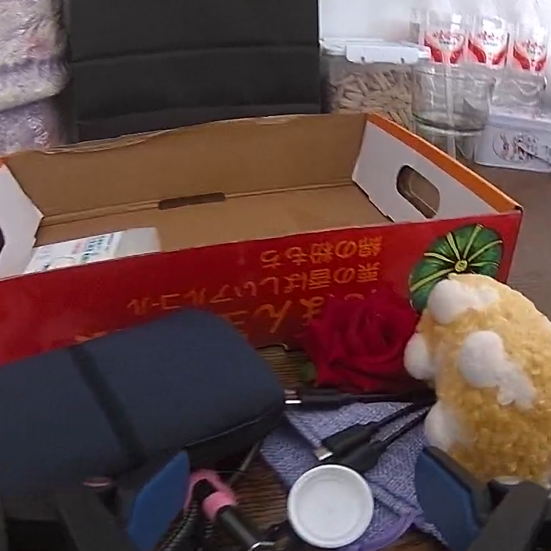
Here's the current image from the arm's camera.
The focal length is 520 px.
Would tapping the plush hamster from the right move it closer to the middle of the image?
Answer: yes
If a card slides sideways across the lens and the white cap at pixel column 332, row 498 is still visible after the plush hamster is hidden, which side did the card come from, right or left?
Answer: right
